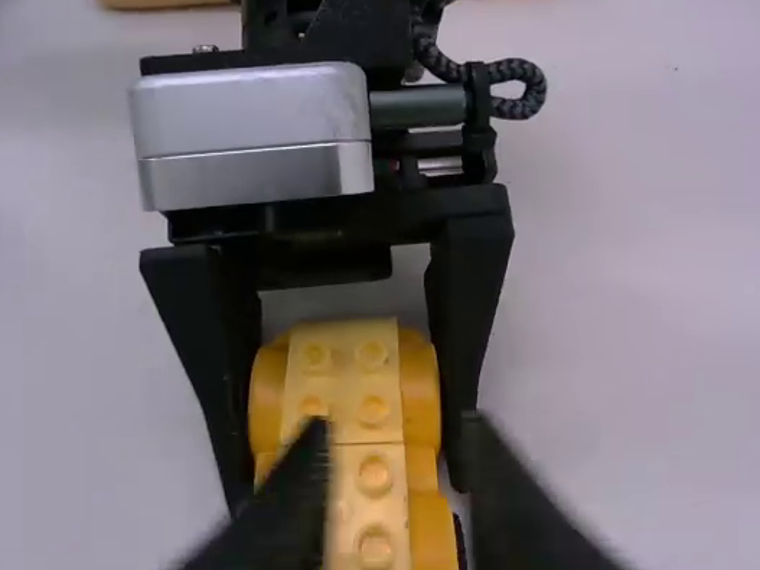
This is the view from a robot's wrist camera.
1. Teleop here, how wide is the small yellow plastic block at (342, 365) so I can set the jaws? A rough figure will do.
Best guess: 3 cm.
